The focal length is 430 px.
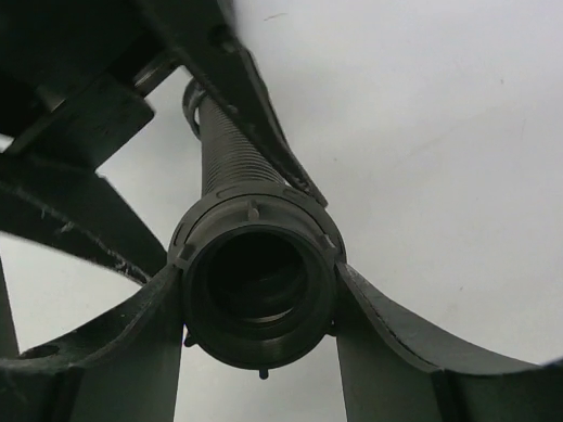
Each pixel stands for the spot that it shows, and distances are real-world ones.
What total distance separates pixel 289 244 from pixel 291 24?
351mm

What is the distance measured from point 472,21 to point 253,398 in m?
0.436

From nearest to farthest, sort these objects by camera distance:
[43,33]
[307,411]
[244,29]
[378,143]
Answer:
[43,33] → [307,411] → [378,143] → [244,29]

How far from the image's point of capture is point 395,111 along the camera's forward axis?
0.414 meters

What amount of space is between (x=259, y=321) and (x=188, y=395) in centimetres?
19.4

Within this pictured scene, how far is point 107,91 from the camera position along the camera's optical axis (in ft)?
0.501

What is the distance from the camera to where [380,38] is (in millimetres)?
447

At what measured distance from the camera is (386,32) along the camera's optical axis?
451mm

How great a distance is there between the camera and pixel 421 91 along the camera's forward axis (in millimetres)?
425

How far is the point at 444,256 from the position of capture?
362 mm

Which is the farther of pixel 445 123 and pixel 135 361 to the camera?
pixel 445 123

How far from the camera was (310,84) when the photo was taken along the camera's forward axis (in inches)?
16.57

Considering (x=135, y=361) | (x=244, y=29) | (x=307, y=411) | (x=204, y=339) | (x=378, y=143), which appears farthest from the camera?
(x=244, y=29)

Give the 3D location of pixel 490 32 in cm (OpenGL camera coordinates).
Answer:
(22.1, 18.9, -45.8)

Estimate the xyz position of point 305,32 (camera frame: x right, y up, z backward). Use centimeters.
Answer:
(2.4, 18.5, -44.5)

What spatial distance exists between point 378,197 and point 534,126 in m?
0.177

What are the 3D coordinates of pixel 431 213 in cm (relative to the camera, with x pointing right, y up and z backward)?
(13.1, -0.2, -37.6)

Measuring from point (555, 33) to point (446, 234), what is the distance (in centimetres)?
27.2

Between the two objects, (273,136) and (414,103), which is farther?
(414,103)

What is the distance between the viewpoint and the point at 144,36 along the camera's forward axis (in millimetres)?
158

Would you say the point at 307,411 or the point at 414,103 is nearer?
the point at 307,411

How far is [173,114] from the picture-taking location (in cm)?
39.8

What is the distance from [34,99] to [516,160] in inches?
15.72
